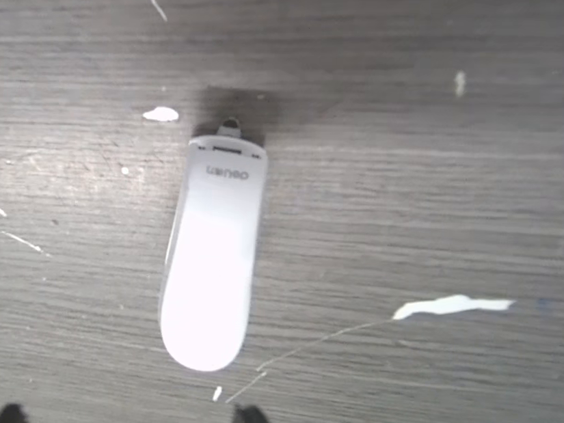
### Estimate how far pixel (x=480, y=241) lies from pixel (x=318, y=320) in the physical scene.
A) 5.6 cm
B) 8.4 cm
A

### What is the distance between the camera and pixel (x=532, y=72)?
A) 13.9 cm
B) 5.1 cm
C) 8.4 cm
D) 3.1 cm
A

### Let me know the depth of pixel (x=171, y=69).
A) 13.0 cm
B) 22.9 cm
A

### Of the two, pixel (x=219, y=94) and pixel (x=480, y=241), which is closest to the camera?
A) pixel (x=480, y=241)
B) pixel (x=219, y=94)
B

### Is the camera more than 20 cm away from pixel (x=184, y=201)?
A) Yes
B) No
B

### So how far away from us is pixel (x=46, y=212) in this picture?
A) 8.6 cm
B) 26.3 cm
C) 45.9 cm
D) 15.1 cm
D

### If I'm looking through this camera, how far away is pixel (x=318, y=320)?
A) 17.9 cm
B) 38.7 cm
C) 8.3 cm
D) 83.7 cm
A

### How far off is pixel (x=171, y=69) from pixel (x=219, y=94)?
1.6 cm

